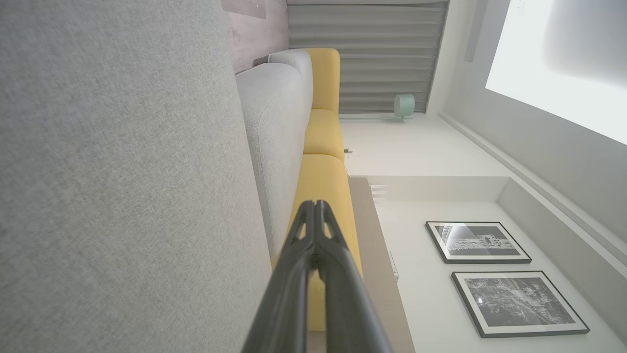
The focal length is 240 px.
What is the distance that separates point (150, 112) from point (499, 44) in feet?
11.610

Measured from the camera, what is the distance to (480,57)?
289.6 cm

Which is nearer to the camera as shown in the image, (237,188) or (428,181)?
(237,188)

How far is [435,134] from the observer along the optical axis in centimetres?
304.7

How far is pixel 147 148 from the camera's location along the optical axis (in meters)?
0.168

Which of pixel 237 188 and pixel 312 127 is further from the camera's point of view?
pixel 312 127

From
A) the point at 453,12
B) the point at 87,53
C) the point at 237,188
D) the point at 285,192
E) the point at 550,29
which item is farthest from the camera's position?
the point at 453,12

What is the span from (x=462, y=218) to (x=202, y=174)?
2.323 meters

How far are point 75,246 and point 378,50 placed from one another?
155.85 inches

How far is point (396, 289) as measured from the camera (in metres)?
1.181

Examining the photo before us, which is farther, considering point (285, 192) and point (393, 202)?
point (393, 202)

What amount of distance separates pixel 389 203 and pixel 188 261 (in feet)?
7.292

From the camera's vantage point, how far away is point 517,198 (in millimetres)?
1977

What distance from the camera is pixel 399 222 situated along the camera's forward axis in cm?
204.5

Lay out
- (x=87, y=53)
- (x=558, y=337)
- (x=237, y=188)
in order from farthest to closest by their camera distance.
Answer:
1. (x=558, y=337)
2. (x=237, y=188)
3. (x=87, y=53)

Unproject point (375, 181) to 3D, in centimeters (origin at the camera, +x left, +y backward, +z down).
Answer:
(-57.5, -221.3, -5.4)

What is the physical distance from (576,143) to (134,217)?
2.705m

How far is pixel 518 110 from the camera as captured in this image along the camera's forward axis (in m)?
2.319

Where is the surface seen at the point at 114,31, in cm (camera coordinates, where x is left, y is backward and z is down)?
(12.2, -13.9, -9.5)

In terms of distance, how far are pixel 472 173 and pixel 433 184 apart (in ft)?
1.256

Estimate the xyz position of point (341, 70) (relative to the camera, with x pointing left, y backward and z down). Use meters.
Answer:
(-0.423, -3.544, -1.739)

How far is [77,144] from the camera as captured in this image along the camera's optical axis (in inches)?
4.70

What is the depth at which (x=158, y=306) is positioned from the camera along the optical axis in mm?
179
